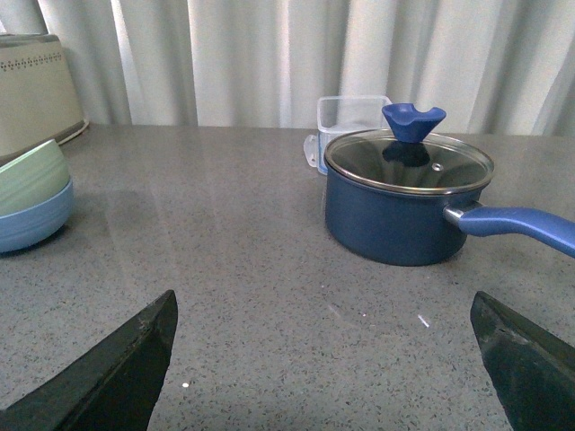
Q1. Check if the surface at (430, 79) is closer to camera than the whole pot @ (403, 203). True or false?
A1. False.

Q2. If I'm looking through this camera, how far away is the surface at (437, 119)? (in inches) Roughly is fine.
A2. 13 in.

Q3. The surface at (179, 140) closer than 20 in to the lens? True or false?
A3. False.

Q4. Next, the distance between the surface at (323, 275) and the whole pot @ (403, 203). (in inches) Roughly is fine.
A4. approx 4 in

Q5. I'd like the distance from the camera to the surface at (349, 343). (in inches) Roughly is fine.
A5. Roughly 11 in.

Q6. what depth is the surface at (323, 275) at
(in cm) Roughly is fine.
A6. About 35 cm.

